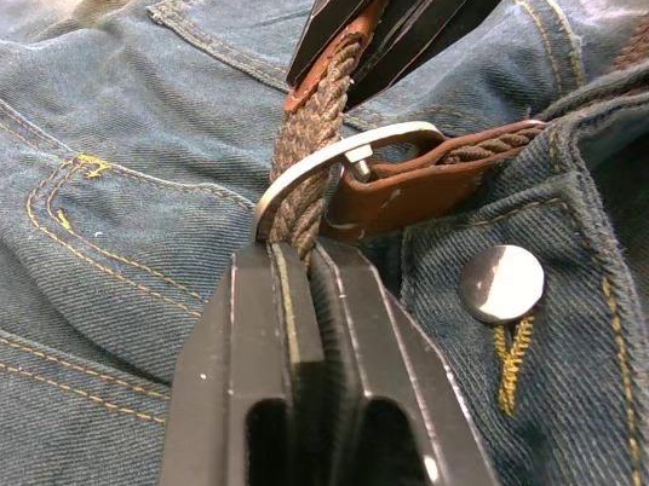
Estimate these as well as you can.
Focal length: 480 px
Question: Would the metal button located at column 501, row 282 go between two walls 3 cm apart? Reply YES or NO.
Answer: YES

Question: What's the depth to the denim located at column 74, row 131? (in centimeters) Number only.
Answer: 19.0

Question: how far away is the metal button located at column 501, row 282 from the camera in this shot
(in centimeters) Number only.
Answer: 8.5

